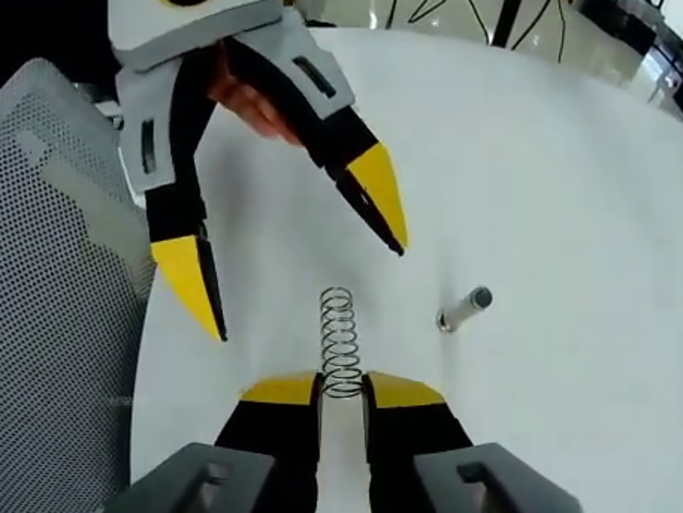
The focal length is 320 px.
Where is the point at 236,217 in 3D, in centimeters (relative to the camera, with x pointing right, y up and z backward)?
(-8.0, 3.0, -23.3)

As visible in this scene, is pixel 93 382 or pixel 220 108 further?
pixel 220 108

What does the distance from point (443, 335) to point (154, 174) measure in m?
0.19

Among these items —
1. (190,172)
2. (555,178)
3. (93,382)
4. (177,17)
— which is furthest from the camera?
(555,178)

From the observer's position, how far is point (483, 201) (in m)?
0.24

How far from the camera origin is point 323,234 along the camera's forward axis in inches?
9.00

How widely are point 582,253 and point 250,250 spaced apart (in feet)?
0.93

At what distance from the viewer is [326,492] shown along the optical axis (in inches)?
5.95

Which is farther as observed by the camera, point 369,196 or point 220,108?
point 220,108

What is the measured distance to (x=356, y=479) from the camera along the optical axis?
0.510 feet

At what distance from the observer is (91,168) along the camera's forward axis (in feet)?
0.56

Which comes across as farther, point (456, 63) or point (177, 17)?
point (456, 63)

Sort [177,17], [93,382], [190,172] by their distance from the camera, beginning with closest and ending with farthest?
1. [177,17]
2. [190,172]
3. [93,382]

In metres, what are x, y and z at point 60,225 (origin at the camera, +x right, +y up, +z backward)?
(-0.188, 0.019, -0.149)

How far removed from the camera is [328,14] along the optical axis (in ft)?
5.83

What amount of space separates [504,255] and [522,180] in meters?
0.09

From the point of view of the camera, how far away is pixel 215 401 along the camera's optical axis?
0.570 ft

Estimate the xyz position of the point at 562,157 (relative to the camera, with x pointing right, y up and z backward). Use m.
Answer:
(0.245, 0.106, -0.275)

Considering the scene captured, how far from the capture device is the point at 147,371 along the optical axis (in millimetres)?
179

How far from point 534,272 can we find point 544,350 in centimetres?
6.2

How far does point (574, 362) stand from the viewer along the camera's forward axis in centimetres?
18.5

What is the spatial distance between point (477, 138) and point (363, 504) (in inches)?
12.58

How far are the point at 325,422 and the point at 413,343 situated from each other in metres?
0.07
